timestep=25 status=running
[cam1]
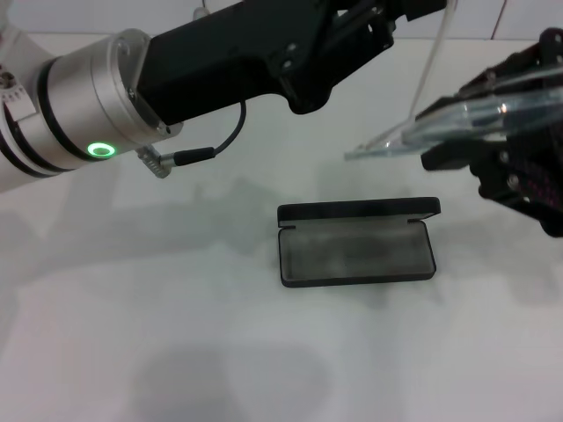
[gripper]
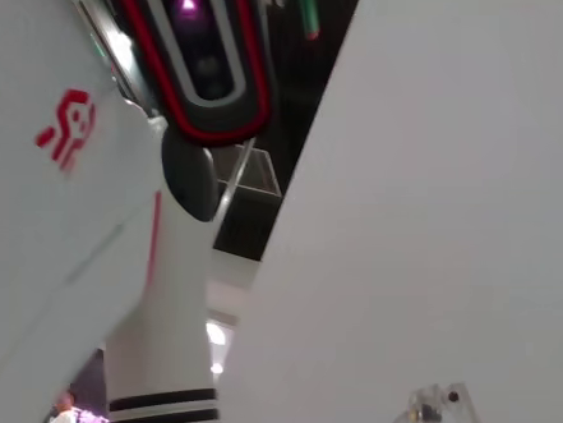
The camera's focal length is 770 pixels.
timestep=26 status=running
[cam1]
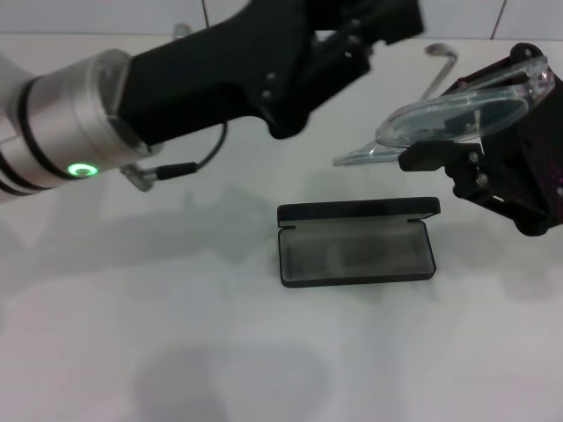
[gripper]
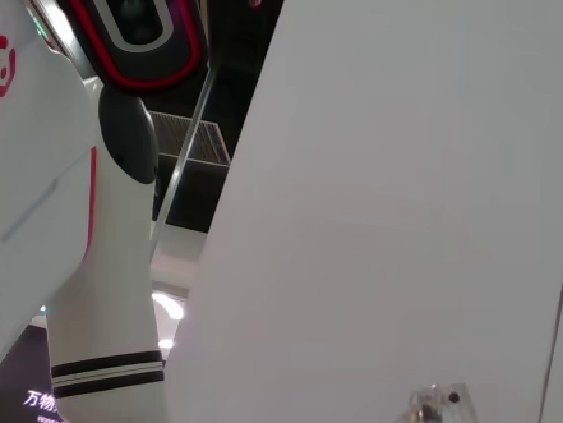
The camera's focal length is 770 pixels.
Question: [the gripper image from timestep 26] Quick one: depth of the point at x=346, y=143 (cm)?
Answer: Approximately 89.8 centimetres.

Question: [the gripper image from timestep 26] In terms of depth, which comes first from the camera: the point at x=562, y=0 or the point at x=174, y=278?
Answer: The point at x=562, y=0.

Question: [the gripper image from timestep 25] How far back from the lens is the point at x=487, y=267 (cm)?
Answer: Approximately 83.7 centimetres.

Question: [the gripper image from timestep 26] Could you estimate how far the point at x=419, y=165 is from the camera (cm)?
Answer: Approximately 87.3 centimetres.

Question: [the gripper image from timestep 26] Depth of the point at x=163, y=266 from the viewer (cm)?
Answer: Approximately 379.3 centimetres.

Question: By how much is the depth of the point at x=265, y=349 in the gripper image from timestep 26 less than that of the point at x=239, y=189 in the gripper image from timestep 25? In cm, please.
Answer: 318.0 centimetres.

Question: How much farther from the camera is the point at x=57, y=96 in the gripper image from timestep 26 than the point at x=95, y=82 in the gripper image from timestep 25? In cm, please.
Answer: 4.8 centimetres.

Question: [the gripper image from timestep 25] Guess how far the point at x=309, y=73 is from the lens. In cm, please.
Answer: Approximately 385.6 centimetres.

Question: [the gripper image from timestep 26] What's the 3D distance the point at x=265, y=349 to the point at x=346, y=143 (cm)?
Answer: Approximately 25.6 centimetres.

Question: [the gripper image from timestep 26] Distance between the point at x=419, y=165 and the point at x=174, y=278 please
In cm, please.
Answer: Approximately 298.5 centimetres.

